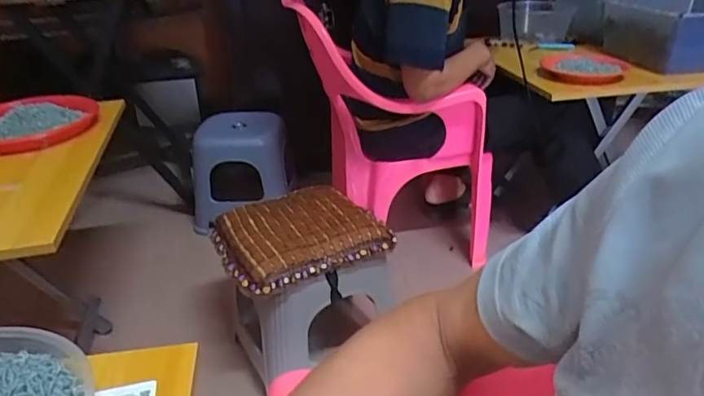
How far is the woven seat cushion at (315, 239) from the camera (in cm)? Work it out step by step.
Edges: (222, 265), (371, 213)
Real span: about 30.2 cm
Span in pixels = sqrt((371 - 222)^2 + (265 - 213)^2) = 158 px
Focal length: about 520 px
Distance from the camera = focal length * real span / span in pixels = 520 * 30.2 / 158 = 99.4 cm
